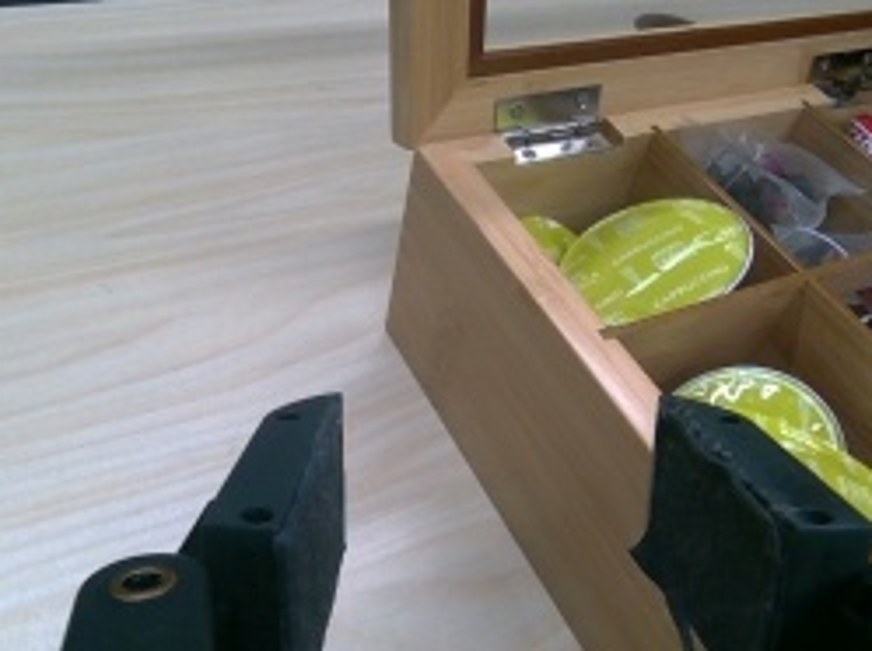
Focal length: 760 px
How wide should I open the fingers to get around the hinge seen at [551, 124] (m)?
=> 0.020 m
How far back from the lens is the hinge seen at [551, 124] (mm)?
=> 229 mm
